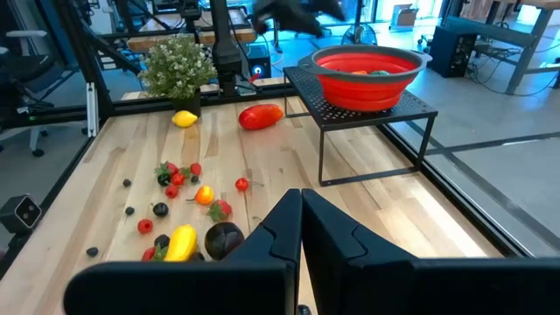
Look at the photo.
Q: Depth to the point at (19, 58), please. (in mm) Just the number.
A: 2487
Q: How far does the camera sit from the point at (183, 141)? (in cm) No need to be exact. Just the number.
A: 71
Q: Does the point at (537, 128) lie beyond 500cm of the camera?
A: no
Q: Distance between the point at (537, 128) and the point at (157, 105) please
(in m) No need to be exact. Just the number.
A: 2.76
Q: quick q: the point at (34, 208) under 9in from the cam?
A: no
